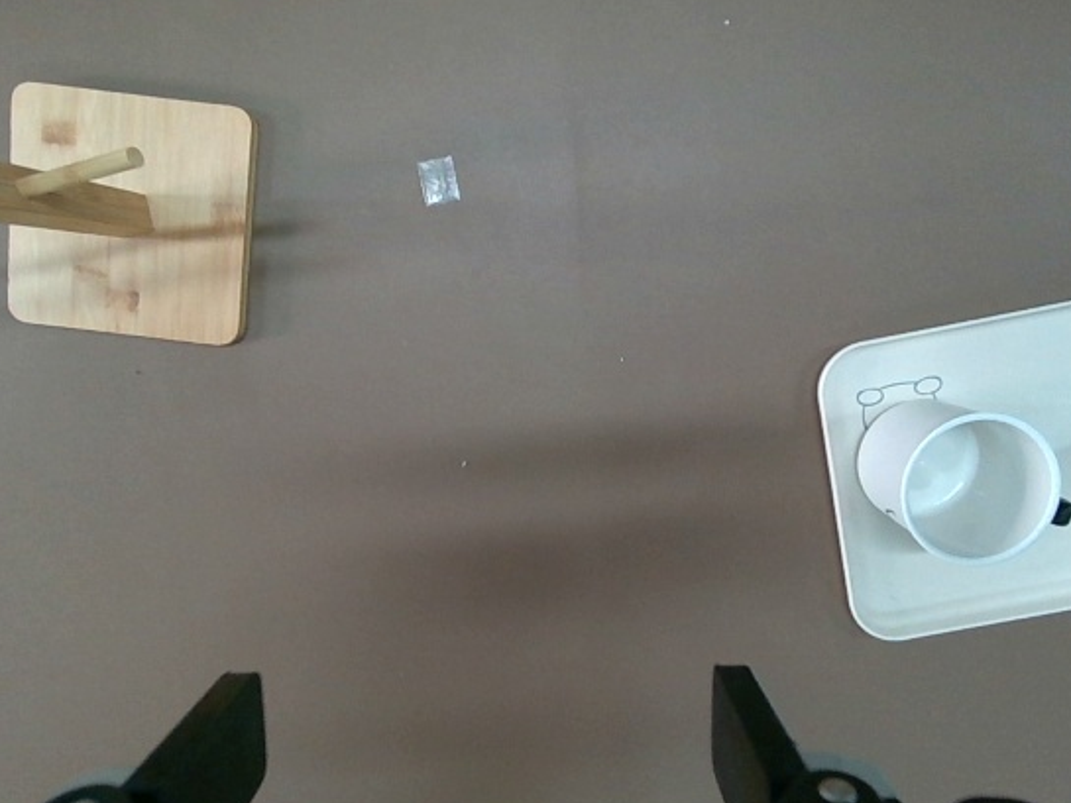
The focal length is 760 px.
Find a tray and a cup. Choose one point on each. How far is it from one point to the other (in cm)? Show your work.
Tray: at (1070, 366), depth ≈ 52.5 cm
Cup: at (963, 478), depth ≈ 53.8 cm
Difference in the image plane ≈ 10.4 cm
Depth difference = 53.8 - 52.5 = 1.3 cm
Distance = sqrt(difference in the image plane^2 + depth difference^2) = sqrt(10.4^2 + 1.3^2) = 10.5 cm
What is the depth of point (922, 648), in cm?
55.7
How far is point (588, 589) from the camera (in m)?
0.555
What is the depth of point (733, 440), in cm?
53.8
